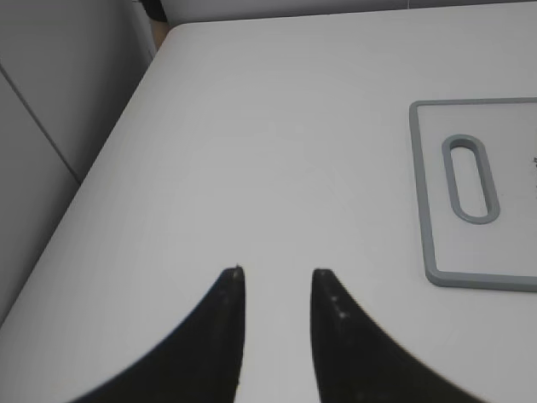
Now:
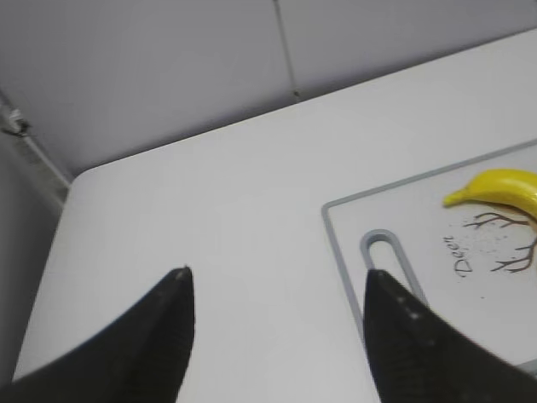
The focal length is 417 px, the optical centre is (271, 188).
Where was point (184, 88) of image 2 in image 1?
out of view
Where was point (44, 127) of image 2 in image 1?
out of view
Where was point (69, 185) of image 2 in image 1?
[165, 36]
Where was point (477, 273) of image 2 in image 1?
out of view
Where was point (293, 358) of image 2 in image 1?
[347, 221]
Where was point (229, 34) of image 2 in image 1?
out of view
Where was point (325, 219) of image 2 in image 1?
[412, 115]
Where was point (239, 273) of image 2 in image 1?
[311, 142]
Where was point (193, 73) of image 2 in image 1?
out of view
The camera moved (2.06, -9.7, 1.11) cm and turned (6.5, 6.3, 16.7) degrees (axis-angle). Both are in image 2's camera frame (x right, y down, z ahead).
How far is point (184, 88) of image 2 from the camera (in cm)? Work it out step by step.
In image 1: out of view, so can't triangulate
Depth by eye ≈ 62.1 cm
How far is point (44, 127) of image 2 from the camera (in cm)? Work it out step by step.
In image 1: out of view, so can't triangulate
Depth by eye ≈ 62.2 cm
